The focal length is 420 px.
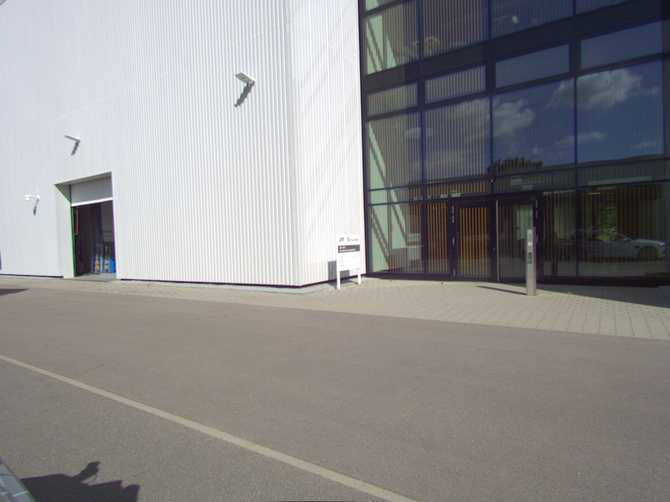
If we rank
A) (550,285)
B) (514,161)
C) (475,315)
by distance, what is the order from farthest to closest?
(514,161), (550,285), (475,315)

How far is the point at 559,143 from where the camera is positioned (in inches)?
450

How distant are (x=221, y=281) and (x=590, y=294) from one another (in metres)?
9.94

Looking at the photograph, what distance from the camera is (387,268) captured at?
16.2m

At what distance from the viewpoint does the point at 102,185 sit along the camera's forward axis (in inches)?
712

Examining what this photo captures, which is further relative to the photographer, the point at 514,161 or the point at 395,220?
the point at 395,220

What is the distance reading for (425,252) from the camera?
44.2 ft

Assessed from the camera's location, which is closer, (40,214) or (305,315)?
(305,315)

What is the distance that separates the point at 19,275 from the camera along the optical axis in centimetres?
2164

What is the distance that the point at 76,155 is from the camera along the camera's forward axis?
17.8 m

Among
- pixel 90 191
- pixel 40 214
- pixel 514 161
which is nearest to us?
pixel 514 161

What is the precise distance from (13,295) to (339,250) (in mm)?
11531

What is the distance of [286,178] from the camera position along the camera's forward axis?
38.0 ft

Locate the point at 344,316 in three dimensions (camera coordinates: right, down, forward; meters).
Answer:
(0.18, 1.18, 7.83)

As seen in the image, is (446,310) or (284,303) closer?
(446,310)

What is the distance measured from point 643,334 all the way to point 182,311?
8.34 metres

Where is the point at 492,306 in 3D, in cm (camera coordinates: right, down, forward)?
(307, 104, 831)

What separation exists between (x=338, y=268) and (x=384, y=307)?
3.16 metres

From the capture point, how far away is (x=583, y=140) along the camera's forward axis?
11131mm

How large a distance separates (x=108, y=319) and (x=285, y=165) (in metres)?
5.86

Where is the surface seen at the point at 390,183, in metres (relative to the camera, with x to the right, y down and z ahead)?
(2.15, -2.56, 16.47)

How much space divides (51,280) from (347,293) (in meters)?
16.3

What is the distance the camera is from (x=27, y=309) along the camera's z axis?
35.2 feet
